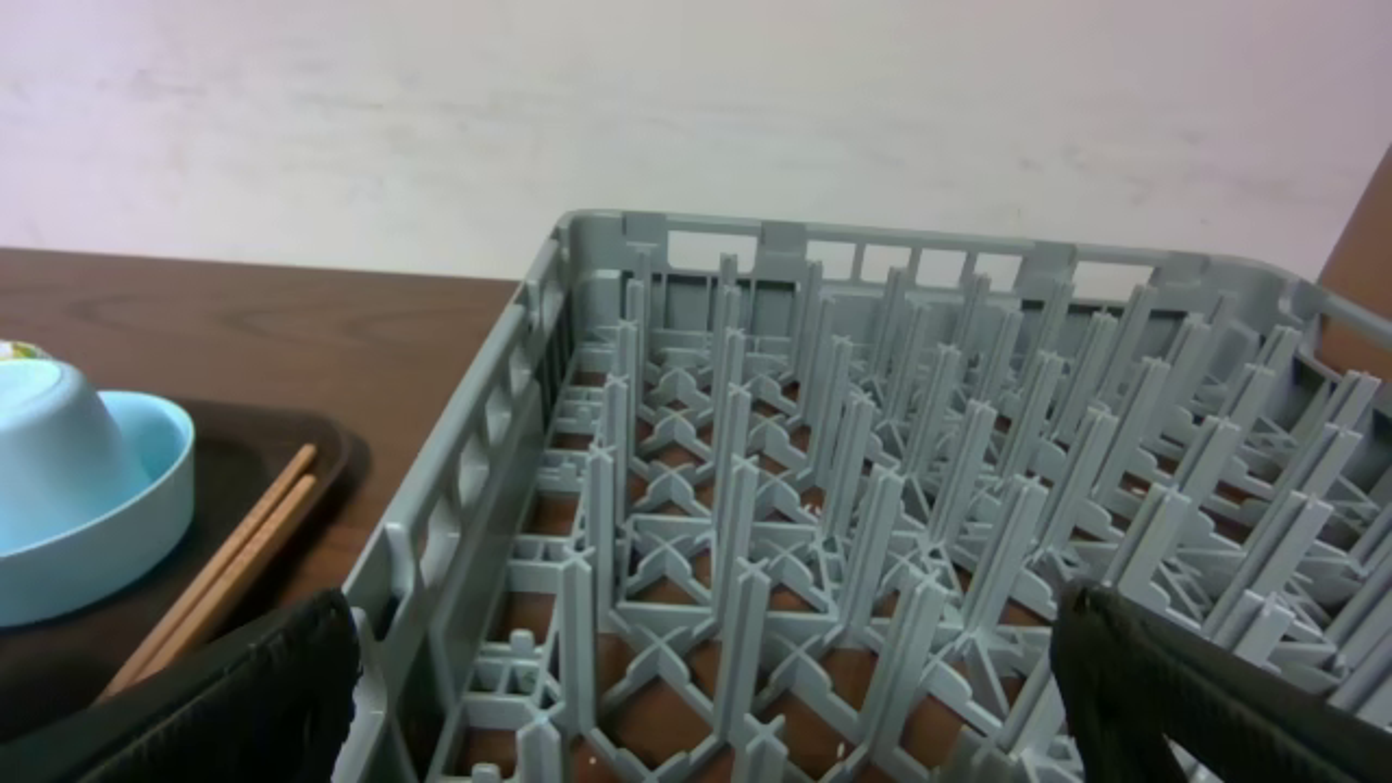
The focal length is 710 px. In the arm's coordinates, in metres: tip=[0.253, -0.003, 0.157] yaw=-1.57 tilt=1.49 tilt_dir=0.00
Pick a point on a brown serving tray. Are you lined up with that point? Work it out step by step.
Brown serving tray: at (66, 653)
Where the gripper would land if lowered vertically: below the picture
Error right in the picture ≈ -0.236 m
Error up in the picture ≈ 0.119 m
Picture right, in the arm's axes = (cos(yaw), sin(yaw)) = (cos(-1.57), sin(-1.57)) = (0.001, -1.000)
Picture up, in the arm's axes = (-sin(yaw), cos(yaw)) = (1.000, 0.001)
Move = error right × picture right + error up × picture up = -0.236 × (0.001, -1.000) + 0.119 × (1.000, 0.001) = (0.119, 0.236) m
Goal = tip + move = (0.253, -0.003) + (0.119, 0.236) = (0.372, 0.233) m
Length of the move = √(0.119² + 0.236²) = 0.264 m
Lined up (within 0.02 m)? 0.264 ≥ 0.02, so no
